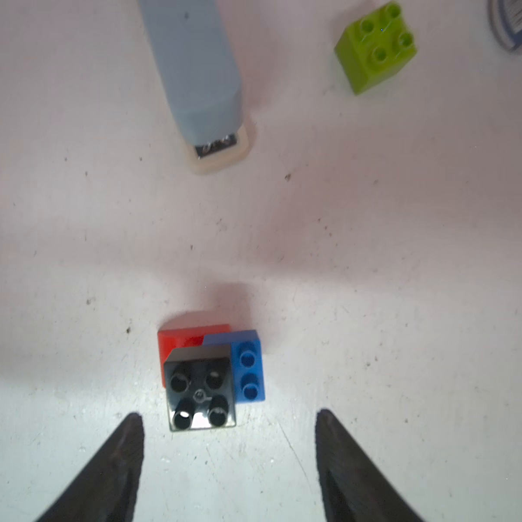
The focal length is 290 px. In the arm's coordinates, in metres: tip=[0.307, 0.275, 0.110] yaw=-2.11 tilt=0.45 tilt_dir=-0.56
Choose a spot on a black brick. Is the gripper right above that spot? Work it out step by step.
Black brick: at (199, 390)
Spot straight below the gripper: (233, 373)
Gap right in the picture ≈ -0.016 m
Gap up in the picture ≈ -0.007 m
Picture right, in the arm's axes = (cos(yaw), sin(yaw)) = (cos(-2.11), sin(-2.11)) = (-0.513, -0.858)
Picture up, in the arm's axes = (-sin(yaw), cos(yaw)) = (0.858, -0.513)
Move = gap right * picture right + gap up * picture up = -0.016 * (-0.513, -0.858) + (-0.007) * (0.858, -0.513) = (0.002, 0.017) m
New position = tip + move = (0.307, 0.275) + (0.002, 0.017) = (0.309, 0.292) m
Distance to move = sqrt(0.002^2 + 0.017^2) = 0.017 m
Lined up (within 0.02 m)? 0.017 < 0.02, so yes
